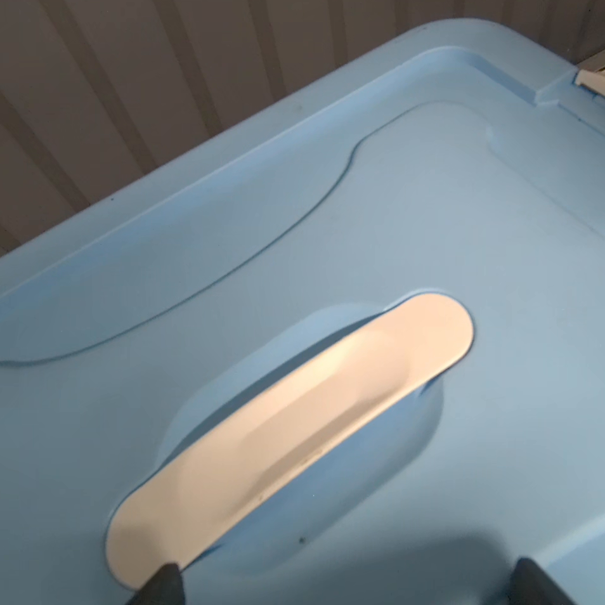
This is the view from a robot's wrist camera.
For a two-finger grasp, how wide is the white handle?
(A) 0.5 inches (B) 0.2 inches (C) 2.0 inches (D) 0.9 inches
(D) 0.9 inches
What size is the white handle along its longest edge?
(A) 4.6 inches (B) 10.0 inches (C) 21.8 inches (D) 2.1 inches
(A) 4.6 inches
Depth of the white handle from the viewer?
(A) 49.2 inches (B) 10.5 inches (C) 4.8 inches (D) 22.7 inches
(C) 4.8 inches
